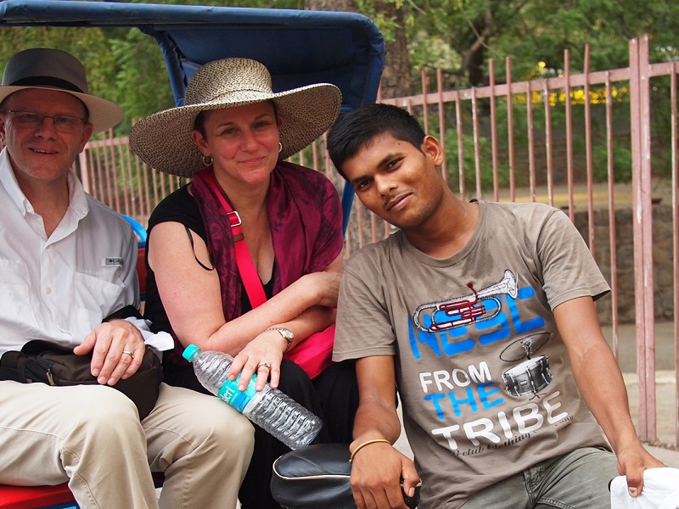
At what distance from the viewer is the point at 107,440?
2.42 m

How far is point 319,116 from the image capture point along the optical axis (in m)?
3.20

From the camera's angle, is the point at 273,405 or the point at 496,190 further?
the point at 496,190

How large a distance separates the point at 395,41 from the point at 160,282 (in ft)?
14.8

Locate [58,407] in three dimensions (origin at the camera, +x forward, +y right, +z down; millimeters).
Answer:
(2496, -679, 370)

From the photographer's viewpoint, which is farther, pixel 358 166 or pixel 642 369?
pixel 642 369

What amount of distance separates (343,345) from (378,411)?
223 mm

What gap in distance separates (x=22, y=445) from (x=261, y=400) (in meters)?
0.59

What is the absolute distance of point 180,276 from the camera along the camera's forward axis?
2.77 metres

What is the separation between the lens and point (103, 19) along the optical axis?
2.65 m

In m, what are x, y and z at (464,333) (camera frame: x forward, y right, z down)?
(2.52, 0.31, 0.20)

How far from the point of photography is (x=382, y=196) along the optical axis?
2.53 m

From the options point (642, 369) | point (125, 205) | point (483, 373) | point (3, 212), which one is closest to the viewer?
point (483, 373)

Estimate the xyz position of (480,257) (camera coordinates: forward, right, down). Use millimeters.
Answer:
(2557, 355, 7)

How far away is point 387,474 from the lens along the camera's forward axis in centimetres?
225

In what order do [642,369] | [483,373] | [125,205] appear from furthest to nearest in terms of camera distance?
1. [125,205]
2. [642,369]
3. [483,373]

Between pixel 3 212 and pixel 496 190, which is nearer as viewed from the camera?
pixel 3 212

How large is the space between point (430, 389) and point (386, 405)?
0.38 feet

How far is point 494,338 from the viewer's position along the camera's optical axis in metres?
2.51

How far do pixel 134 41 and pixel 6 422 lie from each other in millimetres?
7391

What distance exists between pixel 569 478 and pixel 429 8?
696 centimetres

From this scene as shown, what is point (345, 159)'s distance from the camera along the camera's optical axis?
2591 millimetres

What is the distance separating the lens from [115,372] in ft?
8.55
